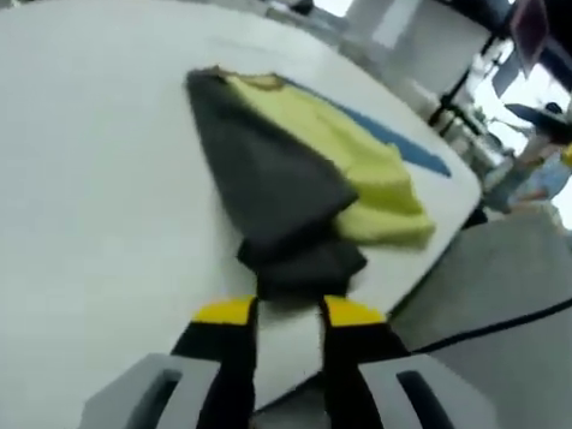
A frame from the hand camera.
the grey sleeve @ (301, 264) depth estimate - 154 millimetres
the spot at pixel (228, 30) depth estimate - 557 millimetres
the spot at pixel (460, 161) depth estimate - 715 millimetres
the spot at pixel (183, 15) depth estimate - 534 millimetres
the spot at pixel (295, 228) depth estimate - 152 millimetres
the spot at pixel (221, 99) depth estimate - 256 millimetres
